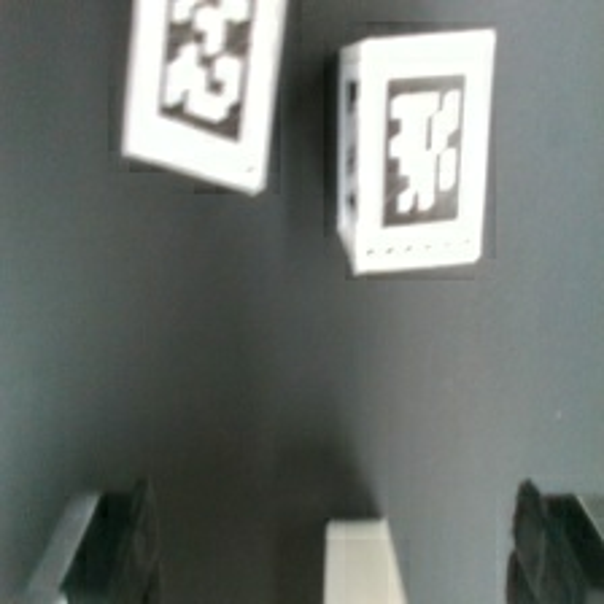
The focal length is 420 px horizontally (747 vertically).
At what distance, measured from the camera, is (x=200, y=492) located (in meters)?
0.146

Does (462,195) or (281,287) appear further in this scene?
(281,287)

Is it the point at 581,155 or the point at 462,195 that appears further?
the point at 581,155

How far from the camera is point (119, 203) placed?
12.9 centimetres

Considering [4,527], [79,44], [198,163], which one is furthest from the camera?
[4,527]

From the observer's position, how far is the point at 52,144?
4.93 inches

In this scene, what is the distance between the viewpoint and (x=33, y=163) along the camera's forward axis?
4.94 inches

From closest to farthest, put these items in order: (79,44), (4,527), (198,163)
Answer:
(198,163)
(79,44)
(4,527)

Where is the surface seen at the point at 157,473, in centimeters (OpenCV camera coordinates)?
(-5.0, 3.3, 14.3)

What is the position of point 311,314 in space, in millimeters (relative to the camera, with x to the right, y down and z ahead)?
(2, 3, 139)

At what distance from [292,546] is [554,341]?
9.9 cm

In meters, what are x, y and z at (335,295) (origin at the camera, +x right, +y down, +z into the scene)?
(0.010, 0.000, 0.139)

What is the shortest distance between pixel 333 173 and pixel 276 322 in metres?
0.032

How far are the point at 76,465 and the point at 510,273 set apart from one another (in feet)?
0.486

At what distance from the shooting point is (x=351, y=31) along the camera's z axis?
127 mm

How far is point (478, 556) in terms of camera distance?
0.518 feet

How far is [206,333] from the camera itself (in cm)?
13.7

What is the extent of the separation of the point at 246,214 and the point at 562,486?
0.416ft

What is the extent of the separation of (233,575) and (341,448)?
4.6 centimetres

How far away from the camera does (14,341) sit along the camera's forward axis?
13.3 cm

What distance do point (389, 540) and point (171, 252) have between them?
8.9 cm

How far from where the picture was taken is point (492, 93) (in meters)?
0.133

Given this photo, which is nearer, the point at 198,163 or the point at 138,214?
the point at 198,163
